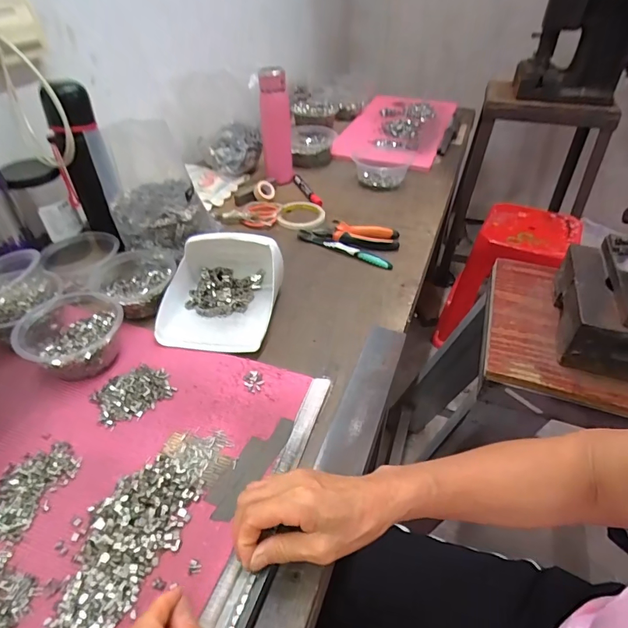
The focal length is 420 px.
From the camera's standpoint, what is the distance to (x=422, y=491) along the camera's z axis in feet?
1.12

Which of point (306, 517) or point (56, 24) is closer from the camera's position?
point (306, 517)

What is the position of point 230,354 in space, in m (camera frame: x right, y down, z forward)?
(-0.107, 0.052, 0.533)

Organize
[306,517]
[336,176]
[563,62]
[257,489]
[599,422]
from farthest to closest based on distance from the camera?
[563,62], [336,176], [599,422], [257,489], [306,517]

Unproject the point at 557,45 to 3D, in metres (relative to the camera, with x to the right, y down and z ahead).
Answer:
(0.756, -0.832, 1.290)

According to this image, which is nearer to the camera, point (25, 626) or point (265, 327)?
point (25, 626)

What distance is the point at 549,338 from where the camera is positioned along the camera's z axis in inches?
24.04

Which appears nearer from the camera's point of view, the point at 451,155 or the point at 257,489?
the point at 257,489

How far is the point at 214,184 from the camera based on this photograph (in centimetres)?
89.5

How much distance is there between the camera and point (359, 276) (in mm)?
668

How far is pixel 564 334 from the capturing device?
1.909ft

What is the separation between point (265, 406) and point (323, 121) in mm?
979

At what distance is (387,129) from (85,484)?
3.558 feet

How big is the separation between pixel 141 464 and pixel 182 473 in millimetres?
46

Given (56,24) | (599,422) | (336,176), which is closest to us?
(599,422)

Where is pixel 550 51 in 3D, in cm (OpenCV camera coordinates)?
(77.0, -85.3, 135.2)

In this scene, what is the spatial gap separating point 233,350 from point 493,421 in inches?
15.70

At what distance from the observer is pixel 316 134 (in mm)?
1036

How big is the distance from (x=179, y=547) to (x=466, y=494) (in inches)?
9.86

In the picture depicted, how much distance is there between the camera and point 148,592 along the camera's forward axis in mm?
336

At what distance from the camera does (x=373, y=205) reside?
0.84 m

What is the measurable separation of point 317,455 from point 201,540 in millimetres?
135

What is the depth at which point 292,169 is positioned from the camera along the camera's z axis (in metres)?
0.97
